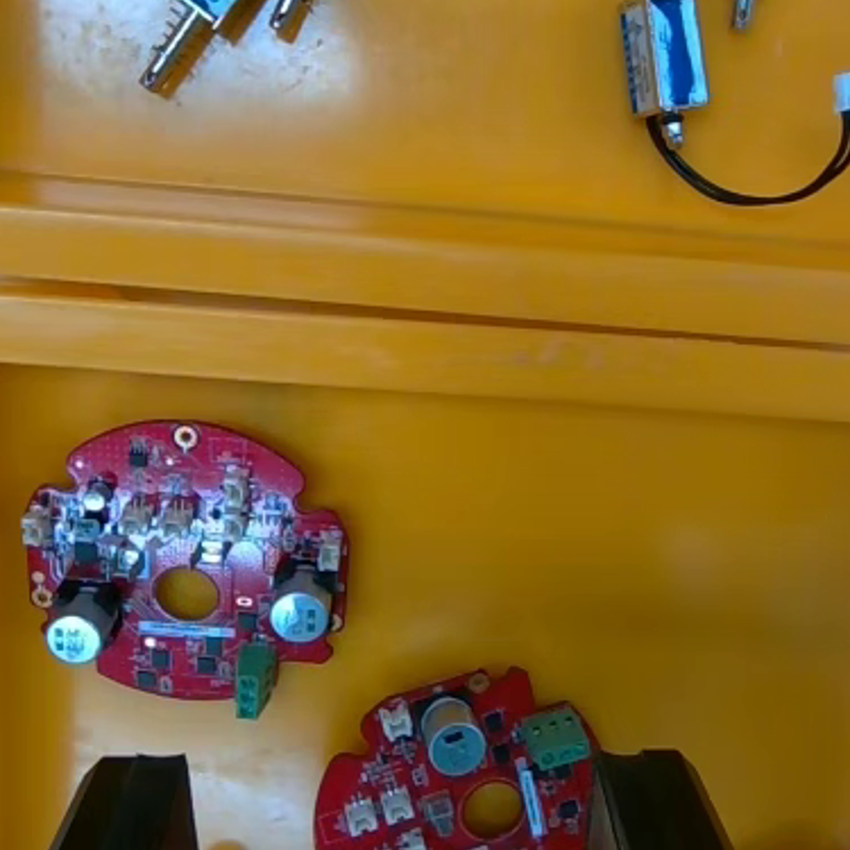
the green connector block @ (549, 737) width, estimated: 17 millimetres.
